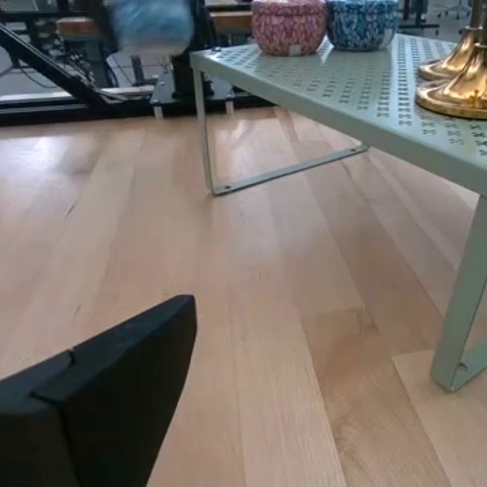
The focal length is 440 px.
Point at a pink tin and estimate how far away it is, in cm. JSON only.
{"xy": [290, 26], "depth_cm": 35.0}
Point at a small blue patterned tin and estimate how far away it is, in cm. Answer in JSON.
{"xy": [374, 33], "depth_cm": 36.7}
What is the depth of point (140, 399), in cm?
7.9
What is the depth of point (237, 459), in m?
0.214
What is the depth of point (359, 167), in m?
0.504
